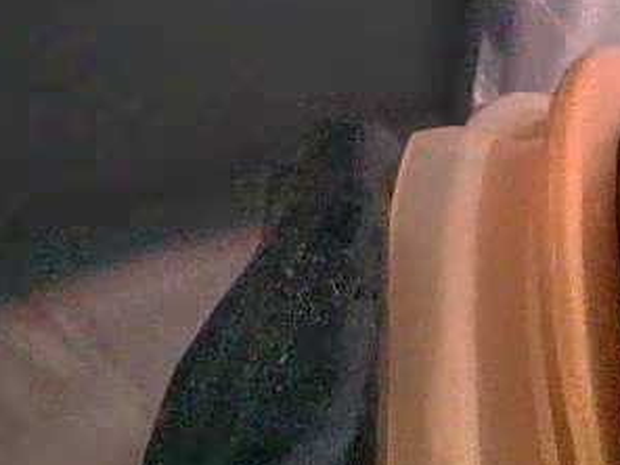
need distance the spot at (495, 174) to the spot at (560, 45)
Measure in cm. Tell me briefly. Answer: The actual distance between the spot at (495, 174) and the spot at (560, 45) is close to 75.6cm.
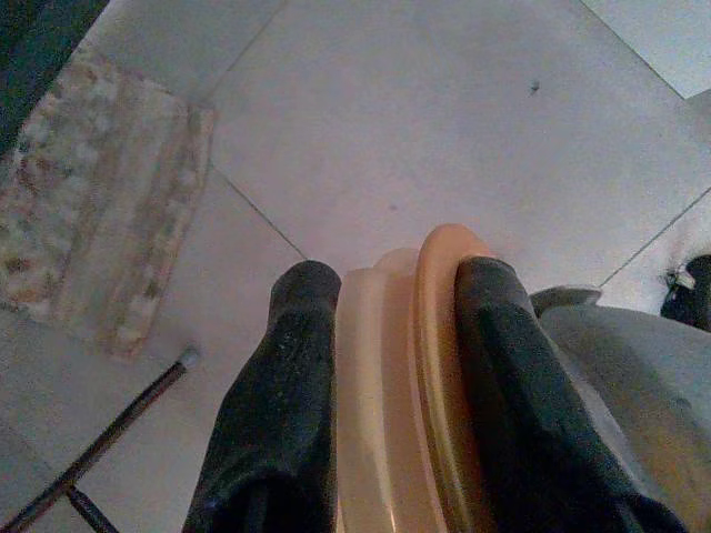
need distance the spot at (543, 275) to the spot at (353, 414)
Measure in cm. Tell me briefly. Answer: The actual distance between the spot at (543, 275) and the spot at (353, 414) is close to 59.7cm.
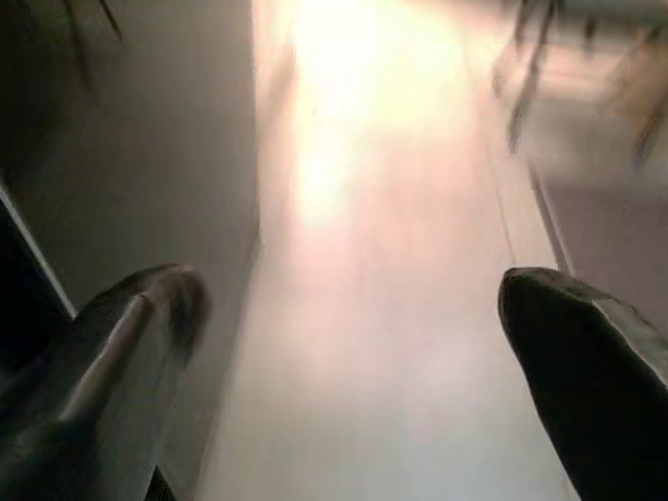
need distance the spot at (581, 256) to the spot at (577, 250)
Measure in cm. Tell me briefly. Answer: The actual distance between the spot at (581, 256) and the spot at (577, 250) is close to 1.6cm.
